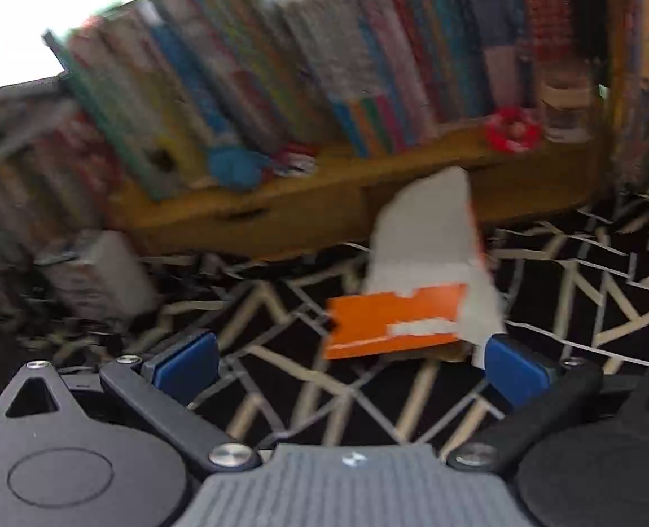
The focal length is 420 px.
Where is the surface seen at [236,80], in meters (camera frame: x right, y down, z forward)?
(-0.090, -0.179, 0.386)

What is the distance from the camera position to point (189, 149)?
429 millimetres

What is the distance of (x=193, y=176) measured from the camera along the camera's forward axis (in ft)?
1.450

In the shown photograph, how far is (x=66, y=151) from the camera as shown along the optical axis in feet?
1.253

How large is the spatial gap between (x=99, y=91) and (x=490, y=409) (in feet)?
1.526

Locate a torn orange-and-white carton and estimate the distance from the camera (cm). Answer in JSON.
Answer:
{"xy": [406, 303], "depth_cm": 32.4}

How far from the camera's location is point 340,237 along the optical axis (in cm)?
42.3

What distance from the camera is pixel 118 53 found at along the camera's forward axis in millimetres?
357

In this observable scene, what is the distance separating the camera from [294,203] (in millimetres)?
405

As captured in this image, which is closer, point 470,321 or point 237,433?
point 470,321

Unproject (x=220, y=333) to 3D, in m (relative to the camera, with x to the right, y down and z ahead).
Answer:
(-0.102, 0.069, 0.402)

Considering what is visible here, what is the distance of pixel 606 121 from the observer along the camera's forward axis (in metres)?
0.309

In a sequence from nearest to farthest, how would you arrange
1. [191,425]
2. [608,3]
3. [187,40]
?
[191,425], [608,3], [187,40]

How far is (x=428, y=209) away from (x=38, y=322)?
1.701ft

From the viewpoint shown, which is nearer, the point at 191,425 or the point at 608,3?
the point at 191,425

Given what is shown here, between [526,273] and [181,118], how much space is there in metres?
0.372

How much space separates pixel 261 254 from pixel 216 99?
0.169 metres

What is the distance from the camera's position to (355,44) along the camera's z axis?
31.3cm
